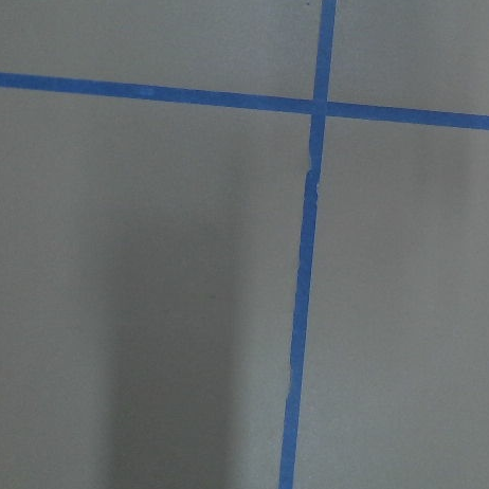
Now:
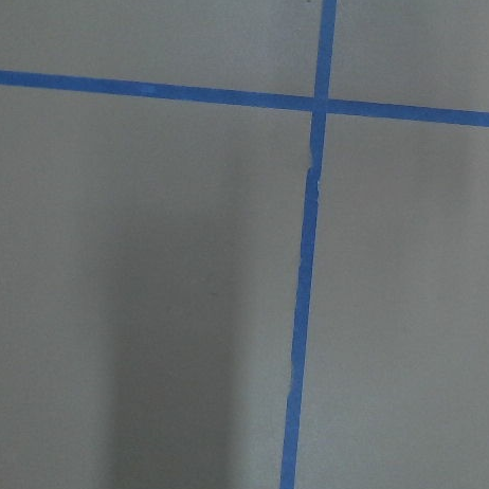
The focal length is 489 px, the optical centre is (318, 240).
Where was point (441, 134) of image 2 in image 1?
[440, 137]
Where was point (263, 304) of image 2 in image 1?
[261, 306]
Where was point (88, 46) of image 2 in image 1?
[87, 48]
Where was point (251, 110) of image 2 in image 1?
[250, 113]
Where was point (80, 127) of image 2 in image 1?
[79, 129]
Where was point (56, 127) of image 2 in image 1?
[55, 129]
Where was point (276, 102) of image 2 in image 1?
[275, 104]
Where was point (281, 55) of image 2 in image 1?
[280, 58]
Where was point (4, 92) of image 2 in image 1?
[3, 94]
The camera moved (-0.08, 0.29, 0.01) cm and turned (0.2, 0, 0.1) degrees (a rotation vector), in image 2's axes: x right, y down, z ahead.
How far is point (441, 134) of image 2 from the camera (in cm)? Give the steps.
In image 1: (440, 137)
Lens distortion: small
Without the rotation = (440, 137) rotated by (-0.2, 0, -0.1) degrees = (440, 139)
Disparity in y = 139 - 134 = 5 px, too small to triangulate
Estimated depth ≈ 34.7 cm
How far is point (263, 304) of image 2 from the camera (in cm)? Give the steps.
In image 1: (261, 306)
Lens distortion: small
Without the rotation = (261, 306) rotated by (-0.2, 0, -0.1) degrees = (261, 308)
Disparity in y = 308 - 304 = 4 px, too small to triangulate
Estimated depth ≈ 34.5 cm
